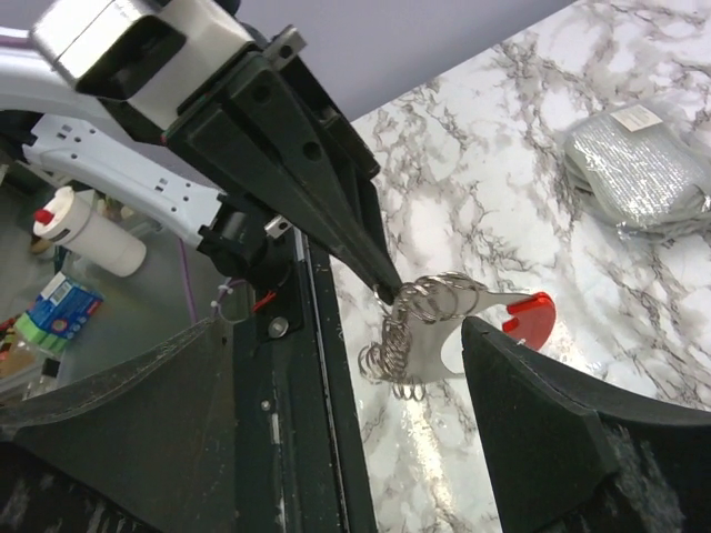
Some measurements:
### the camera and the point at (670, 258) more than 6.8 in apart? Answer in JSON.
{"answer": true}

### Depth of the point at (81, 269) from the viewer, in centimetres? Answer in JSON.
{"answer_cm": 90.0}

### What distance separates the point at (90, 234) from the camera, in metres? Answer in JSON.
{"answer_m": 0.722}

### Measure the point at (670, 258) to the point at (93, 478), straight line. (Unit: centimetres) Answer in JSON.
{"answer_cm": 48.3}

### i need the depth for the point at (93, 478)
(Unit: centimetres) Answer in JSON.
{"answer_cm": 7.5}

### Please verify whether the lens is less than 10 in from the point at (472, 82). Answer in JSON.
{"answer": false}

